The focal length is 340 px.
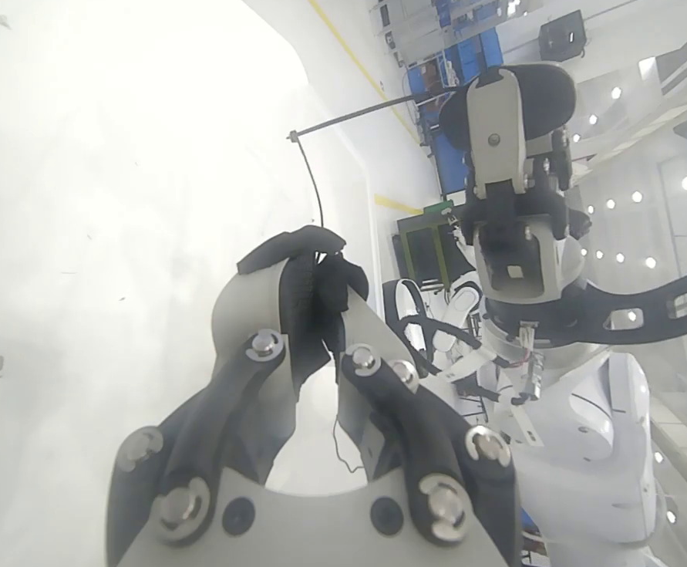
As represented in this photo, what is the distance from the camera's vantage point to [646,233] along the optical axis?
6.342 m

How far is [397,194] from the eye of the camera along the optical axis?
159.73 inches

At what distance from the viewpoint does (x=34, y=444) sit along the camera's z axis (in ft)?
0.601

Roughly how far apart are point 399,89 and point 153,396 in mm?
5748

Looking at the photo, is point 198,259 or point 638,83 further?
point 638,83

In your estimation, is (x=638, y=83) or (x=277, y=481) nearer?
(x=277, y=481)

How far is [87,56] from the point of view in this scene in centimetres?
24.6

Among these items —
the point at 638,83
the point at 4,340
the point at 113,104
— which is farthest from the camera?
the point at 638,83

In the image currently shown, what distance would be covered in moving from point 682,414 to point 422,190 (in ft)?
19.929

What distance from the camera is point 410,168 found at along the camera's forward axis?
4.827 m

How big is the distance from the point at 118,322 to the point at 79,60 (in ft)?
0.656

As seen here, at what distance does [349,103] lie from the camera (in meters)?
2.973

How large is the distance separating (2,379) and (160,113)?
24.5cm

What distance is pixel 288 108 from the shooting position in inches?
21.00

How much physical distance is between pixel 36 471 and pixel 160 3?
1.348 ft

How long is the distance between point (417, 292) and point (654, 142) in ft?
22.244

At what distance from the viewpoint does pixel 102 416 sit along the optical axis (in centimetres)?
21.8

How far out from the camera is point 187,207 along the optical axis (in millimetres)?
313

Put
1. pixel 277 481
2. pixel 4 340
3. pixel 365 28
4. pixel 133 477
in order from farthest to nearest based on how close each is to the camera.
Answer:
pixel 365 28 > pixel 277 481 > pixel 4 340 > pixel 133 477

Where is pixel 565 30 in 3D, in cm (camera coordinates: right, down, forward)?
(353.5, -407.4, 560.9)

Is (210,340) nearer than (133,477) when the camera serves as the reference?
No

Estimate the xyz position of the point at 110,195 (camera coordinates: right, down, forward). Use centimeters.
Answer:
(-17.7, -6.7, 24.7)

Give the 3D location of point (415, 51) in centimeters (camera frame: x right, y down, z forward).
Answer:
(106.4, -352.4, 514.7)
